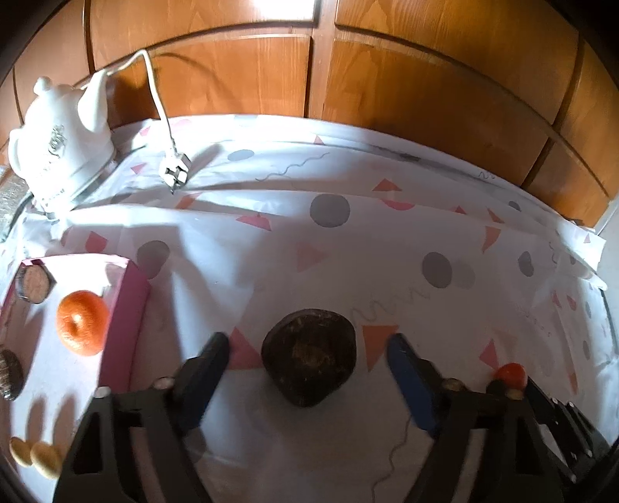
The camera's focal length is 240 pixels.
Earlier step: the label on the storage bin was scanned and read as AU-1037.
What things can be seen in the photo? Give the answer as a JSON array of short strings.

["teapot or kettle", "power plug on a cable", "box or tray with small items in it", "round orange item", "dark rounded item", "small red item", "black gripper fingers", "patterned cloth", "wooden panels"]

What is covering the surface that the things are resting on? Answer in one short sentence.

A white cloth printed with coloured triangles, dots and squiggles covers the surface.

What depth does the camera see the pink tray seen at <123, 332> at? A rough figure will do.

About 10 cm.

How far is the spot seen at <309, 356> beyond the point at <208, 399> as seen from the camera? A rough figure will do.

About 3 cm.

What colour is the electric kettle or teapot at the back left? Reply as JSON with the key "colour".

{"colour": "white"}

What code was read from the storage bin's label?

AU-1037

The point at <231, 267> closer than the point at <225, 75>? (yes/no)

Yes.

